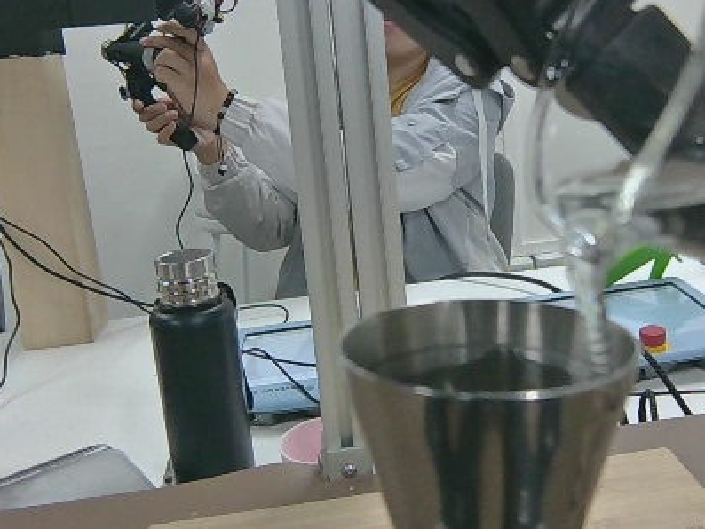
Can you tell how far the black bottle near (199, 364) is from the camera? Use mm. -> The z-distance from the camera to the black bottle near (199, 364) is 703 millimeters.
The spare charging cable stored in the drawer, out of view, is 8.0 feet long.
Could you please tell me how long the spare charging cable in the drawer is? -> 8.0 feet
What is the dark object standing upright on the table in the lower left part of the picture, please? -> A black bottle
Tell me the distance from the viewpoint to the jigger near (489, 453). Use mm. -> From the look of it, the jigger near (489, 453) is 131 millimeters from the camera.
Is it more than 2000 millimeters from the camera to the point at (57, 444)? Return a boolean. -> false
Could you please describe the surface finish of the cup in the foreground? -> The cup has a smooth, shiny metallic finish with streaky reflections.
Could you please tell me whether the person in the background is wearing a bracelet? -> Yes, the person is wearing a dark beaded bracelet.
